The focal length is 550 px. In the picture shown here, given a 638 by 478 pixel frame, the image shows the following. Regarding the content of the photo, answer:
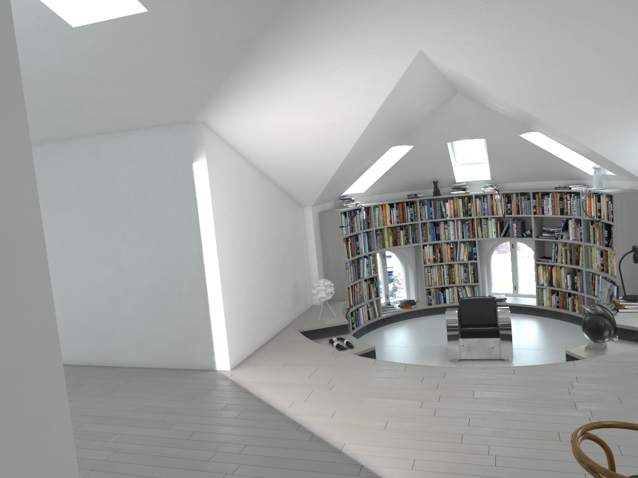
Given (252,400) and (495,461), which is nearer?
(495,461)

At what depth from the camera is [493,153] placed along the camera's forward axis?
28.3 feet

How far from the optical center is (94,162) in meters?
6.06

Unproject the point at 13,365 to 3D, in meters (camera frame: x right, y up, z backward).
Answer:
(-1.43, -0.67, -2.58)

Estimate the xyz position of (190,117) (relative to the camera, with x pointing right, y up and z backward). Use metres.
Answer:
(-1.28, 1.05, -5.50)

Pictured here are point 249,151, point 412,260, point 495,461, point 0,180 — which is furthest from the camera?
point 412,260

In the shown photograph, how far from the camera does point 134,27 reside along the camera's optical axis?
413cm

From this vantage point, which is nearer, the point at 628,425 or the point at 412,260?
the point at 628,425

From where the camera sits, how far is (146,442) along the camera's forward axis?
4.38m

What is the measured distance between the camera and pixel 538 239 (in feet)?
28.8

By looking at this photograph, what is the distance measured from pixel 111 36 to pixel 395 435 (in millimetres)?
3727

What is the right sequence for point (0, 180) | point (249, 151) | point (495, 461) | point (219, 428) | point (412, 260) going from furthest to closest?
point (412, 260) > point (249, 151) > point (219, 428) > point (495, 461) > point (0, 180)

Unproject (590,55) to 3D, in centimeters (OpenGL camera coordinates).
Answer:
(207, 128, -421)

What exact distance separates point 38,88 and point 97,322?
2.69 meters

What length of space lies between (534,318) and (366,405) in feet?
17.1

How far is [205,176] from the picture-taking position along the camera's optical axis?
563cm

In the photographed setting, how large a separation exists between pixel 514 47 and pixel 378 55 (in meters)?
1.02

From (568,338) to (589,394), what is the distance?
357 cm

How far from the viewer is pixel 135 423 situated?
4.75 m

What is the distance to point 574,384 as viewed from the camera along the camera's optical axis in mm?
4713

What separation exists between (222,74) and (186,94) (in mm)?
538

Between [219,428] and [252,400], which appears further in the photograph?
[252,400]

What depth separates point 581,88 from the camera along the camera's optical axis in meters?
4.68
